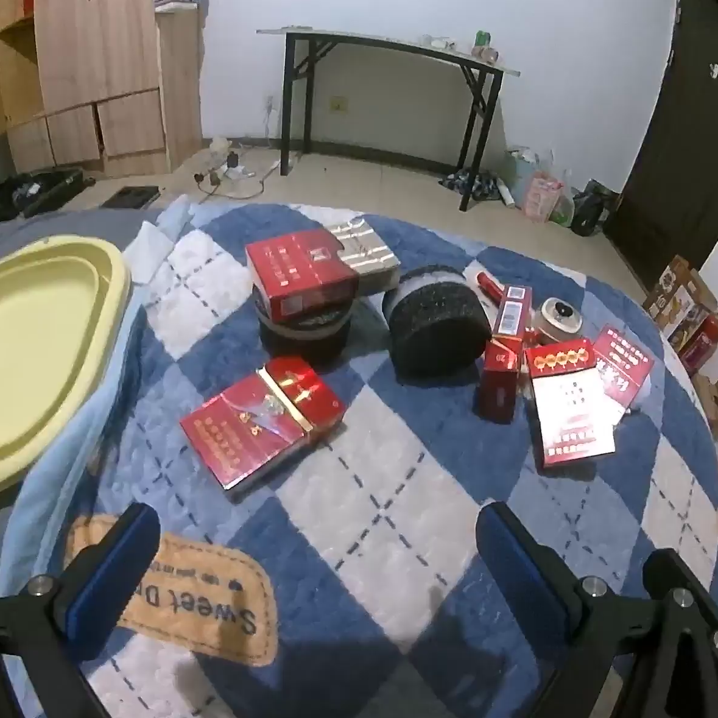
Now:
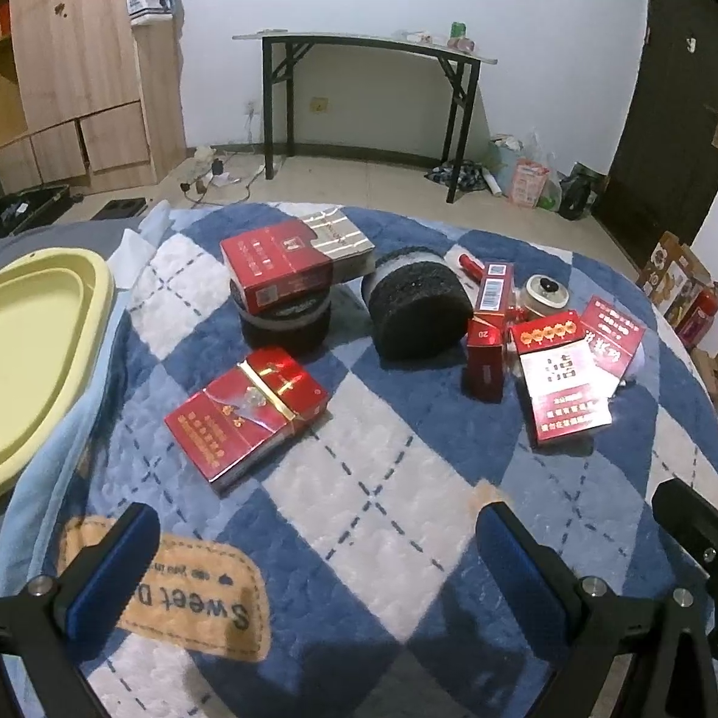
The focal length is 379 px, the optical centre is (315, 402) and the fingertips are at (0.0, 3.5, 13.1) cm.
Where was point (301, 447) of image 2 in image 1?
[315, 458]
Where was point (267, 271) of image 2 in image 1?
[293, 281]
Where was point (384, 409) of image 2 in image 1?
[398, 424]
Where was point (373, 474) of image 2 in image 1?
[384, 488]
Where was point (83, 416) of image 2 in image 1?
[95, 413]
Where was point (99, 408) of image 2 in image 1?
[112, 406]
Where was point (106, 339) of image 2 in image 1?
[121, 334]
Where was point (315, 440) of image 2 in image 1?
[328, 451]
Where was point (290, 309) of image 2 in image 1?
[313, 320]
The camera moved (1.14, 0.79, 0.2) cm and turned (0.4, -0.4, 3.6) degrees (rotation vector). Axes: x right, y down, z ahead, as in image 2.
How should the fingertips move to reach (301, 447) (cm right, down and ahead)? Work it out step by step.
In image 1: (315, 458)
Lens distortion: small
Corrected for the turn = (315, 458) rotated by (-0.4, 0.4, -3.6) degrees = (321, 461)
Disparity in x = 321 - 301 = 20 px
Pixels from centre = 321 - 315 = 6 px
Depth = (focal length * move right - pixels from centre * move ahead) / disparity = (379 * 1.14 - 6 * 0.2) / 20 = (432.06 - 1.2) / 20 = 430.86 / 20 = 21.5 cm
Right of the camera = (x - centre x) * depth / focal length = (301 - 315) * 21.5 / 379 = -0.8 cm
Down from the camera = (y - centre y) * depth / focal length = (447 - 402) * 21.5 / 379 = 2.6 cm
Offset = (right, down, depth) - fingertips = (-0.8, 2.6, 21.5) - (0.0, 3.5, 13.1) = (-0.8, -0.9, 8.4) cm
Is that point where the fingertips would close? no
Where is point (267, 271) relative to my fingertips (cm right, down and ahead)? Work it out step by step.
In image 1: (293, 281)
Lens distortion: too large to triangulate
Depth ~ 19.9 cm
Right of the camera ~ -2.7 cm
Down from the camera ~ -7.2 cm
Offset = (right, down, depth) - fingertips = (-2.7, -7.2, 19.9) - (0.0, 3.5, 13.1) = (-2.7, -10.7, 6.8) cm
Is that point where the fingertips would close? no
